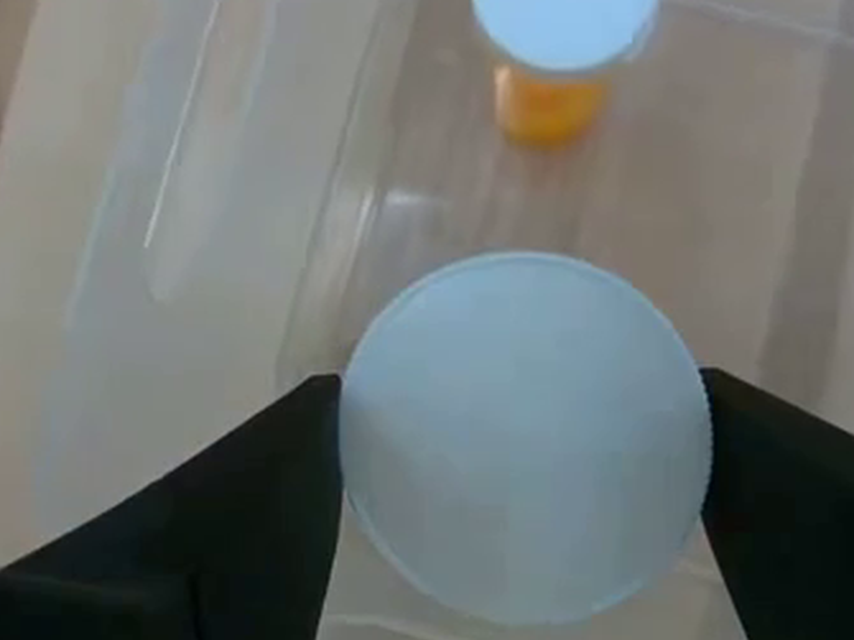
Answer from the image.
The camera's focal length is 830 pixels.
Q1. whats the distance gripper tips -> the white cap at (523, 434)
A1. 12 millimeters

